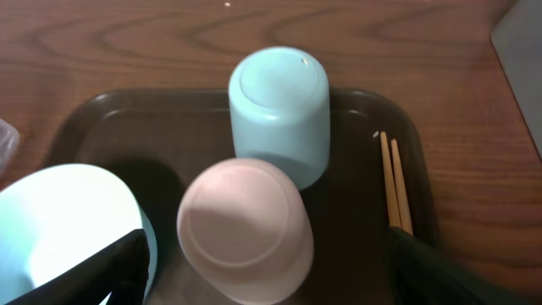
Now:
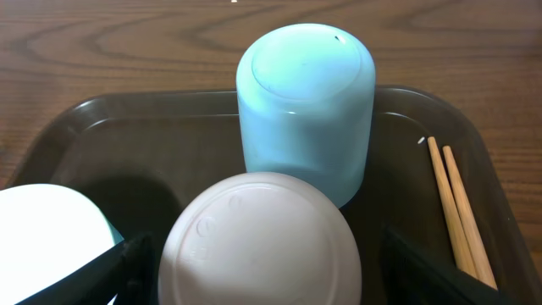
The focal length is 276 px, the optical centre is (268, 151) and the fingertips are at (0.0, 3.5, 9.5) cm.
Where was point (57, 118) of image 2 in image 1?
[76, 108]
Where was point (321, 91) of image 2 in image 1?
[289, 102]
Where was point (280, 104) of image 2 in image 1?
[260, 111]
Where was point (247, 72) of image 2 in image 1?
[236, 86]
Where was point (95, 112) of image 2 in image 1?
[108, 104]
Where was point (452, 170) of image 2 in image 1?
[395, 158]
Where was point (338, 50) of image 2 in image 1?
[302, 71]
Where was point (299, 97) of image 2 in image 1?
[274, 106]
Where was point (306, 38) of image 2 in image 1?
[280, 61]
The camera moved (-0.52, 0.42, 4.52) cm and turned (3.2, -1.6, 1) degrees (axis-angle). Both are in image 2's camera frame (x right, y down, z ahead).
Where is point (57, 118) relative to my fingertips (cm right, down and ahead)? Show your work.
In image 1: (76, 108)
Lens distortion: small
Without the rotation = (76, 108) rotated by (-3.2, 1.6, -1) degrees = (88, 128)
Shift in x = 88 - 57 = 31 px
Pixels from centre = 88 - 268 = -180 px
Depth = (focal length · move right - pixels from centre · move ahead) / shift = (276 · (-0.52) - (-180) · 4.52) / 31 = (-143.52 - (-813.6)) / 31 = 670.08 / 31 = 21.6 cm
Right of the camera ≈ -16.8 cm
Down from the camera ≈ -2.6 cm
From the fingertips = (right, down, depth) - fingertips = (-16.8, -2.6, 21.6) - (0.0, 3.5, 9.5) = (-16.8, -6.1, 12.1) cm
Would the fingertips close on that exact spot? no
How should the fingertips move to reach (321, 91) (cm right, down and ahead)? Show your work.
In image 1: (289, 102)
Lens distortion: small
Without the rotation = (289, 102) rotated by (-3.2, 1.6, -1) degrees = (296, 117)
Shift in y = 117 - 91 = 26 px
Pixels from centre = 117 - 151 = -34 px
Depth = (focal length · move down - pixels from centre · move ahead) / shift = (276 · 0.42 - (-34) · 4.52) / 26 = (115.92 - (-153.68)) / 26 = 269.6 / 26 = 10.4 cm
Right of the camera = (x - centre x) · depth / focal length = (321 - 268) · 10.4 / 276 = 2.0 cm
Down from the camera = (y - centre y) · depth / focal length = (91 - 151) · 10.4 / 276 = -2.3 cm
From the fingertips = (right, down, depth) - fingertips = (2.0, -2.3, 10.4) - (0.0, 3.5, 9.5) = (2.0, -5.8, 0.9) cm
Would the fingertips close on that exact spot? no
